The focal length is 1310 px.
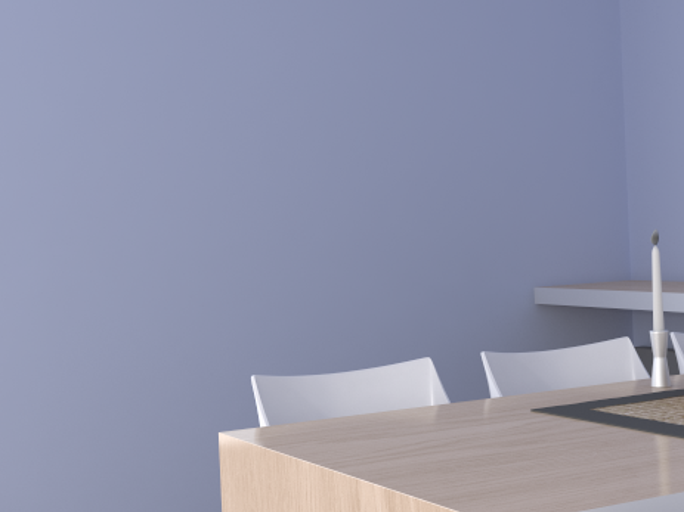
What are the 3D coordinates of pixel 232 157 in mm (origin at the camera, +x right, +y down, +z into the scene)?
(-357, -327, 4368)

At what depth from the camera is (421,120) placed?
467 centimetres

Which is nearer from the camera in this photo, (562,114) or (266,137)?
(266,137)

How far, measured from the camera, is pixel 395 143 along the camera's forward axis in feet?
15.2

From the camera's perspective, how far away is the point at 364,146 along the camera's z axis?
4573 millimetres

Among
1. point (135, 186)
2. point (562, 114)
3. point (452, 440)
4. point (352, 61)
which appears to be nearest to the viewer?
point (452, 440)

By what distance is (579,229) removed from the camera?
497 centimetres

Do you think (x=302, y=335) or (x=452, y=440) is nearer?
(x=452, y=440)

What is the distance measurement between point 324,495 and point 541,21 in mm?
3157

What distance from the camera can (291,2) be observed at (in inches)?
176

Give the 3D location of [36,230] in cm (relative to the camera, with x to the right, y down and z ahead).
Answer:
(-92, -8, 410)

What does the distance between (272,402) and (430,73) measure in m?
2.14

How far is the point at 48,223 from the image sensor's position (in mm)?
4110

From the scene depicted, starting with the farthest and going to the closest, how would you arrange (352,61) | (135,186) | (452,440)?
1. (352,61)
2. (135,186)
3. (452,440)

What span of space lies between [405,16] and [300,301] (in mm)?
1083

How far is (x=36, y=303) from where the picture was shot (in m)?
4.10

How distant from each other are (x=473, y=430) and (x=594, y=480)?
530 millimetres

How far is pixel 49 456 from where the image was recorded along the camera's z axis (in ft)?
13.5

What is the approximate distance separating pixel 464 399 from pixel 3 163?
1803mm

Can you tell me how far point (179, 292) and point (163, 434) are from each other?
455mm

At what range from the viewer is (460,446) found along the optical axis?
2227mm

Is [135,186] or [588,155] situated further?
[588,155]

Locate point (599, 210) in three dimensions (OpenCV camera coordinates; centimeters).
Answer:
(100, -18, 501)
